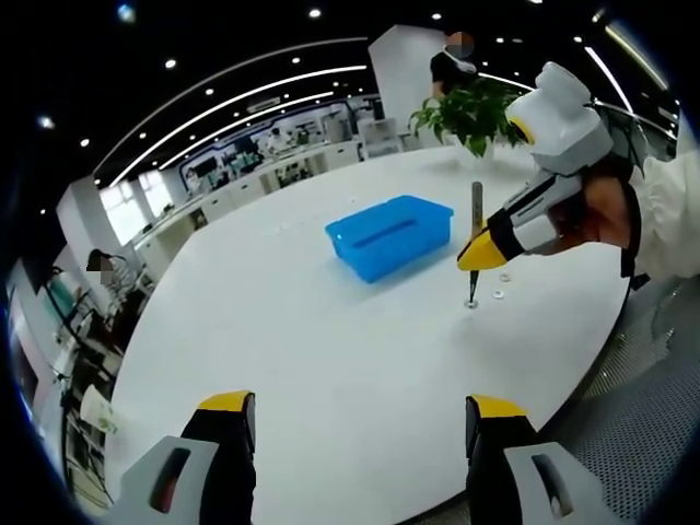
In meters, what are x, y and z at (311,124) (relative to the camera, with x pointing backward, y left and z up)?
(-4.376, 1.219, 3.753)

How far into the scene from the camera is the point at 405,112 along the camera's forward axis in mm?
2618

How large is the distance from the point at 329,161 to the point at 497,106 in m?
2.275

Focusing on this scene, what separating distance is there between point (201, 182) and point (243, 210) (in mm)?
5044

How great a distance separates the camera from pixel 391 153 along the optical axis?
2464 millimetres

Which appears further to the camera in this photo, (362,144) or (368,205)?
(362,144)

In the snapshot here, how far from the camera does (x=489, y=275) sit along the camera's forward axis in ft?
0.877

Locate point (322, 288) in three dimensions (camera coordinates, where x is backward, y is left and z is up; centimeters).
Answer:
(-32.2, 5.8, -0.6)

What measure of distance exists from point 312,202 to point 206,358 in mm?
530

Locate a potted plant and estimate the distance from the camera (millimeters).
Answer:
[470, 108], 452 millimeters

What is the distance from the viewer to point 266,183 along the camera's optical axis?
101.69 inches

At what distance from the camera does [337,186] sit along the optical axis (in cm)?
74.3

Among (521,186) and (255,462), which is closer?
(255,462)

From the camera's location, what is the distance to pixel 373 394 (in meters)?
0.188

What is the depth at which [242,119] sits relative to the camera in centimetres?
379.8

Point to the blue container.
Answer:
[389,233]

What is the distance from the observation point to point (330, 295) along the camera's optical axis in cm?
30.4

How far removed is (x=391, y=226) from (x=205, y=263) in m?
0.501

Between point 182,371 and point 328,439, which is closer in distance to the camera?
point 328,439
